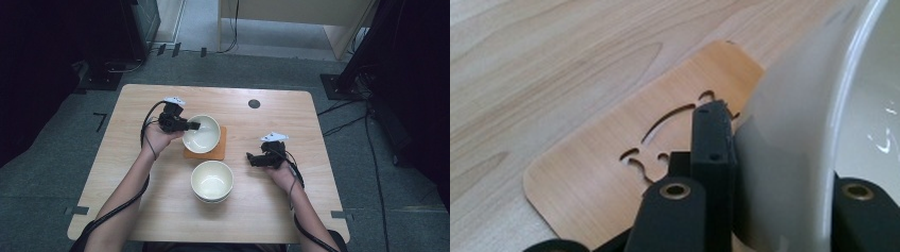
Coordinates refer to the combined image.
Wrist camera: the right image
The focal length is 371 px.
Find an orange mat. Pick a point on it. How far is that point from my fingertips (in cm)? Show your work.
Where the fingertips would meet: at (742, 137), depth ≈ 11.4 cm
Orange mat: at (606, 181), depth ≈ 16.1 cm
Forward = object depth − fingertip depth = 16.1 − 11.4 = 4.7 cm
Right of the fingertips ≈ -5.5 cm
Down from the fingertips ≈ 2.2 cm
Total distance = √(forward² + right² + down²) = √(4.7² + (-5.5)² + 2.2²) = 7.6 cm
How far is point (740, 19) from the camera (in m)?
0.241
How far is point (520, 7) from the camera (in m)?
0.195
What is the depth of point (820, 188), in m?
0.068
